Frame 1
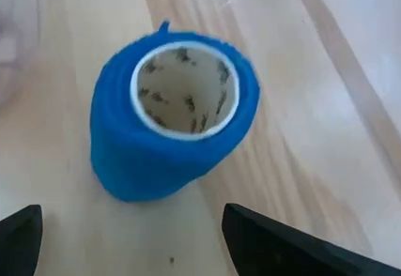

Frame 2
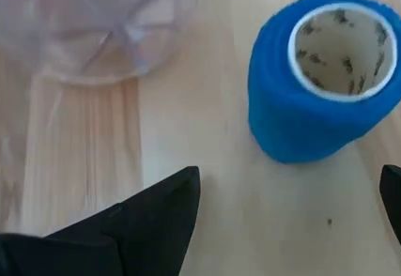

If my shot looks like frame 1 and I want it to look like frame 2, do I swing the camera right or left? Left
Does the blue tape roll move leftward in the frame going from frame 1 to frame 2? No
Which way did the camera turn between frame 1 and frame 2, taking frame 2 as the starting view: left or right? Right
